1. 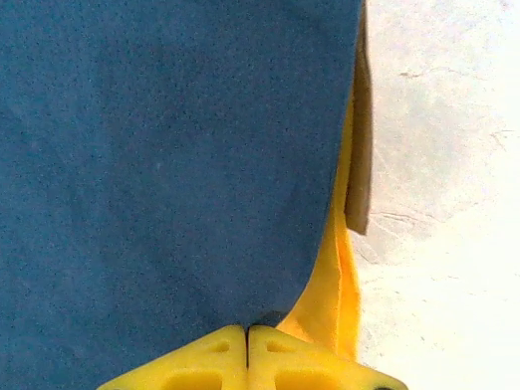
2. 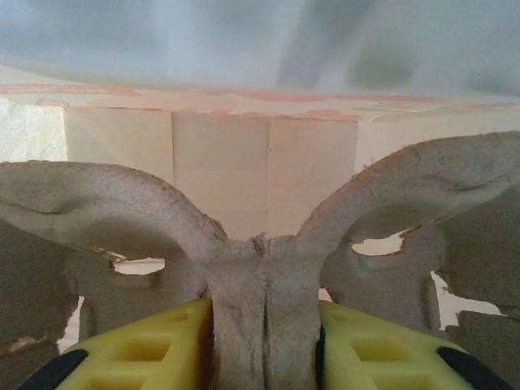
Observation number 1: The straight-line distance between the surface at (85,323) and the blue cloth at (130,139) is 2.2 inches.
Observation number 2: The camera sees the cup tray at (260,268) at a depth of 2.5 inches.
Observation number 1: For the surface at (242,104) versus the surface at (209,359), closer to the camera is the surface at (209,359).
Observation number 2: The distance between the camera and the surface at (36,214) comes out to 2.7 inches.
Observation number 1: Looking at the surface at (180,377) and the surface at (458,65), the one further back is the surface at (458,65).
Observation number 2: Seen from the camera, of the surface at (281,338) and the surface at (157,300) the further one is the surface at (157,300).
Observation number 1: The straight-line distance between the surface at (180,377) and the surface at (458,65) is 4.9 inches.
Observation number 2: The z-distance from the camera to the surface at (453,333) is 4.7 inches.
